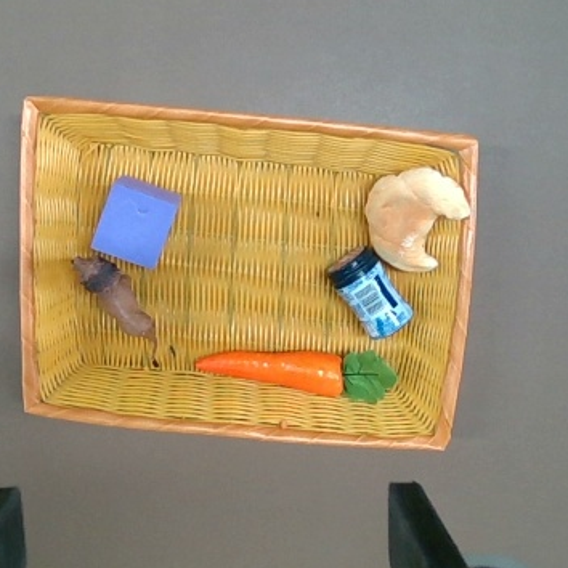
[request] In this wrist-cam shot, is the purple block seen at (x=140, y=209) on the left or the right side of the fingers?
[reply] Left.
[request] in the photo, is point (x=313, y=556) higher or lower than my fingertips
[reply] Lower.
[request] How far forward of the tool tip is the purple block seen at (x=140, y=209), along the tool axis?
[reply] About 37.5 centimeters.
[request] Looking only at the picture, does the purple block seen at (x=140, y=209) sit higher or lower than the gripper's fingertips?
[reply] Higher.
